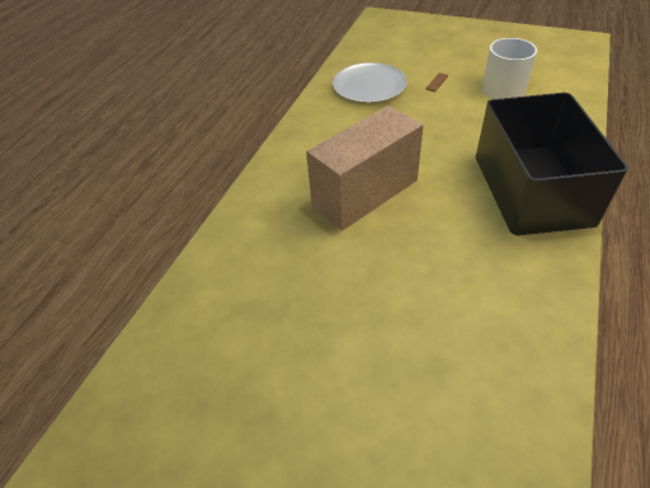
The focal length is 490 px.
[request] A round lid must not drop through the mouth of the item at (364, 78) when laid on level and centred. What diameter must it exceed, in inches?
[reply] 5.7 inches
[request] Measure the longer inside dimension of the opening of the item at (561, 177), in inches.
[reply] 7.2 inches
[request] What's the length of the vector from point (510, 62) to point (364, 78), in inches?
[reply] 11.2 inches
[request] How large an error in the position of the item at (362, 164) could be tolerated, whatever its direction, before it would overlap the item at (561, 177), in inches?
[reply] 4.3 inches
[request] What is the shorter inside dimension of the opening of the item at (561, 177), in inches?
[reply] 4.9 inches
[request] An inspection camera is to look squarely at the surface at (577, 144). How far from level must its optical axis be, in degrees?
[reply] 0 deg
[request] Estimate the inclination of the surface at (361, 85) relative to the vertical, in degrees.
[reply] 90 deg
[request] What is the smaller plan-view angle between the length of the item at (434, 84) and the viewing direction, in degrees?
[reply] 36 deg
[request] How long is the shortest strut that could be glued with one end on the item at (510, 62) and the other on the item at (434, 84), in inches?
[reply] 2.8 inches
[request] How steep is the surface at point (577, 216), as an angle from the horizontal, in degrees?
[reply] 90 deg
